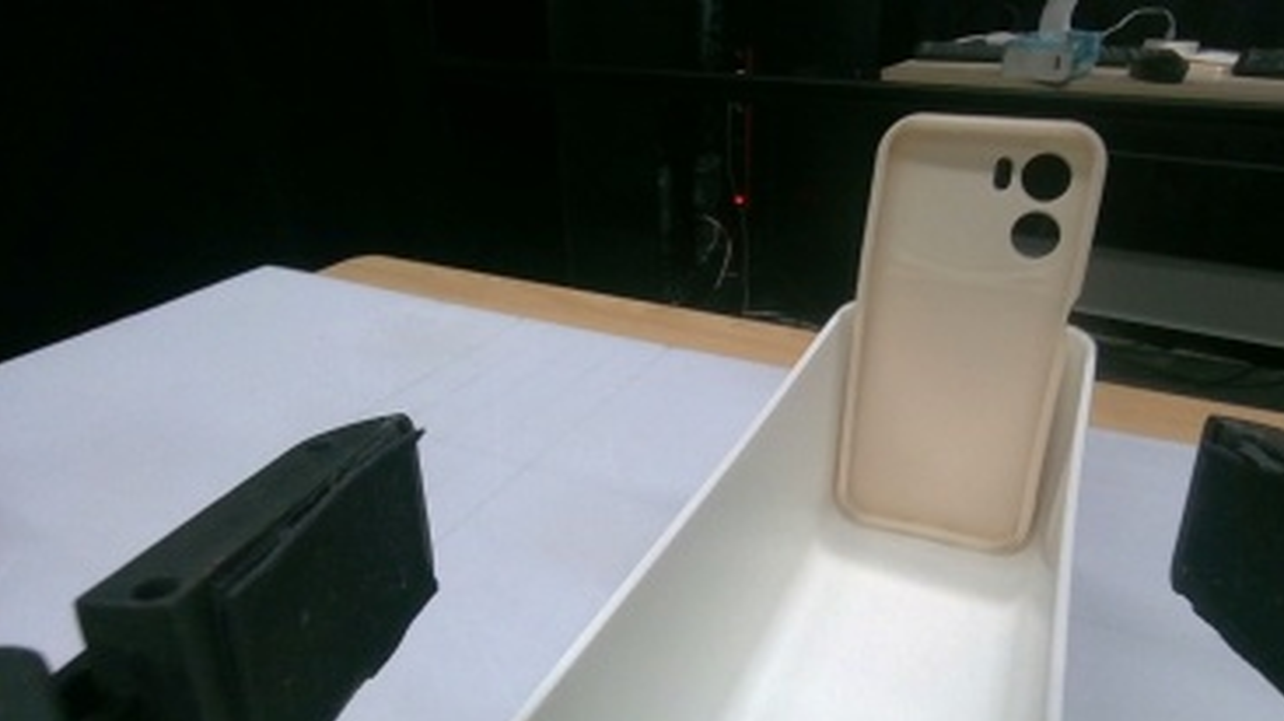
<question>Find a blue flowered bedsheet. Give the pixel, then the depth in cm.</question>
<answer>I don't see a blue flowered bedsheet.</answer>
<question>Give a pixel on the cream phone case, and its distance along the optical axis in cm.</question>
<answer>(x=967, y=334), 31 cm</answer>
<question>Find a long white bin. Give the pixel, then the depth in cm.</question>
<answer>(x=642, y=614), 18 cm</answer>
